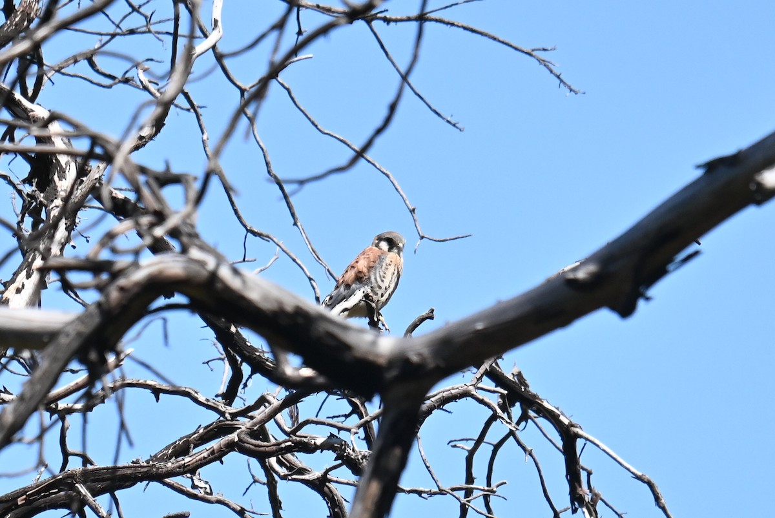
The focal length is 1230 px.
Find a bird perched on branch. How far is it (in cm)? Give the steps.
Position in the image: (369, 280)
Edges: (344, 316), (400, 235)
Size in pixels = sqrt((400 - 344)**2 + (316 - 235)**2) = 98 px
True size ~ 20.0 cm
Distance from the camera = focal length * true size / size in pixels = 1230 * 20.0 / 98 = 251.0 cm
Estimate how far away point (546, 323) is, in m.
1.148
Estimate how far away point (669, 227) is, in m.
1.136
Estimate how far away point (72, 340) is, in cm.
114.4
